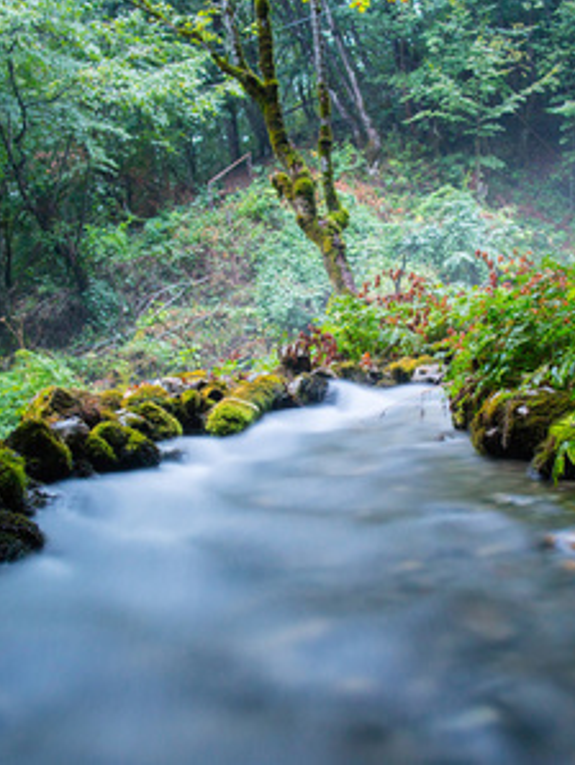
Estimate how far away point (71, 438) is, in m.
4.602
